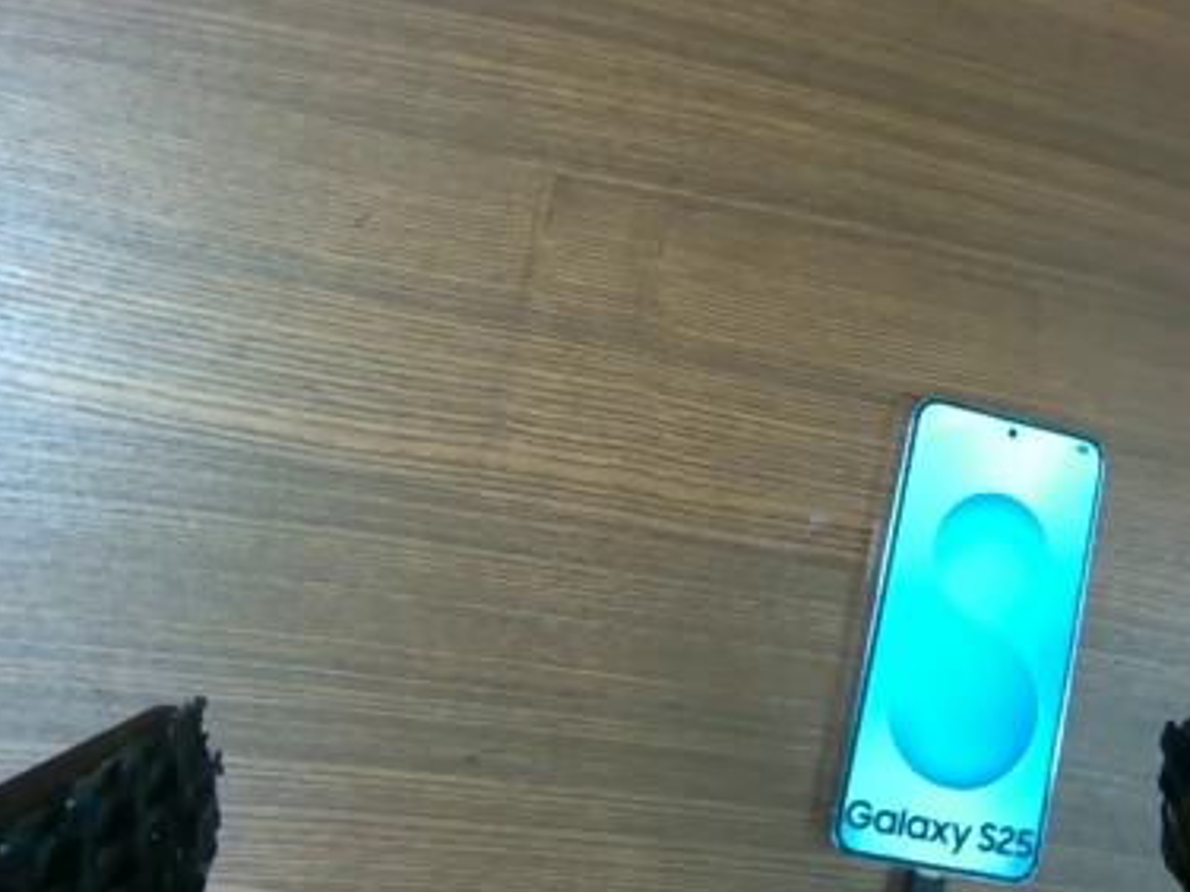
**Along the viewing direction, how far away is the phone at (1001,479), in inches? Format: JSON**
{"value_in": 13.3}

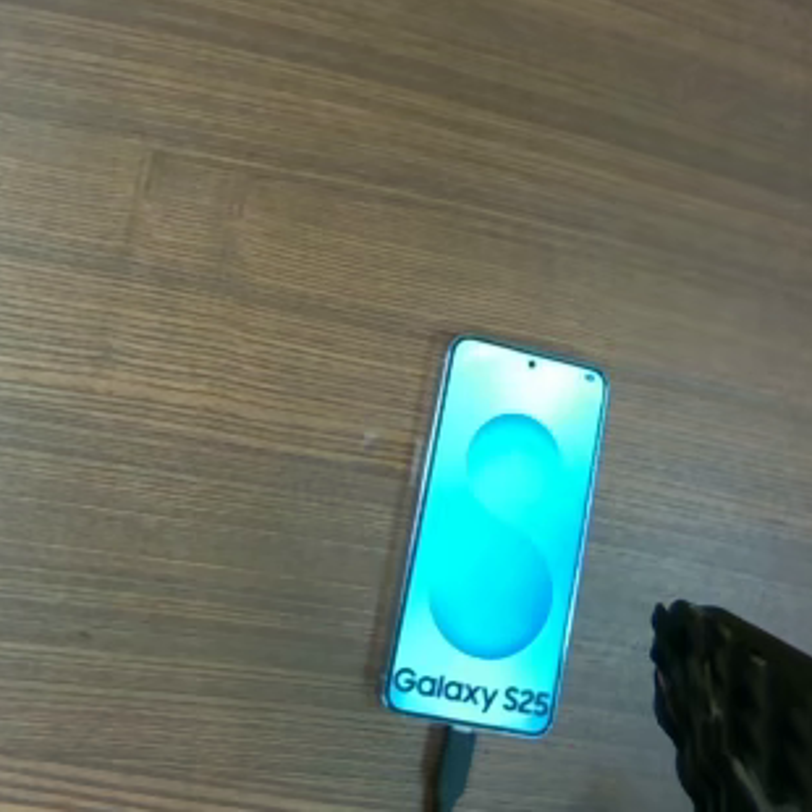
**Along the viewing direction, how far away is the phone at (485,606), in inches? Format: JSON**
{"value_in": 12.8}

